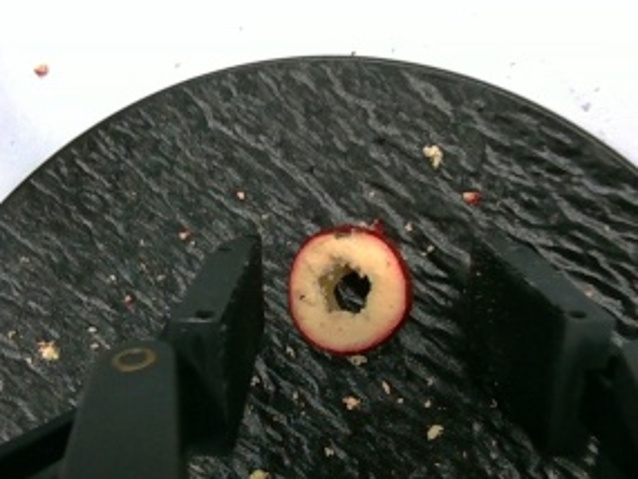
The z-distance from the camera to the plate at pixel (128, 189) is 0.13 metres.
The z-distance from the camera to the cored fruit slice at pixel (350, 289) is 0.11 metres.
The z-distance from the camera to pixel (511, 45) is 0.14 metres.
The z-distance from the camera to pixel (554, 36) is 0.14 metres.
The z-distance from the camera to pixel (193, 267) is 0.13 metres.
The z-distance from the camera to pixel (7, 139) is 0.16 metres.
Of the two, pixel (621, 251) and pixel (204, 287), the farther is pixel (621, 251).
The Euclidean distance from the cored fruit slice at pixel (350, 289) to the plate at pixel (128, 189) measures 0.07 metres.
